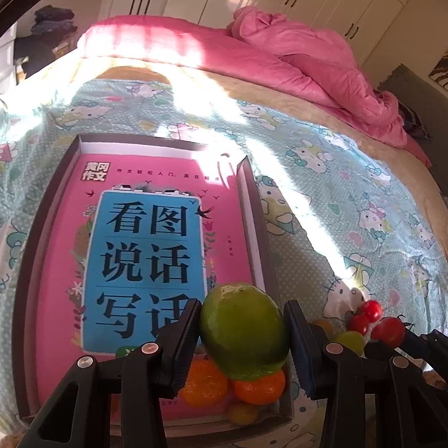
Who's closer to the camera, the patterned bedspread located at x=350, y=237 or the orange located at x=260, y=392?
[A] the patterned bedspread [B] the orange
B
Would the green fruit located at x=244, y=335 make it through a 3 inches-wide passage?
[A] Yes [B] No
A
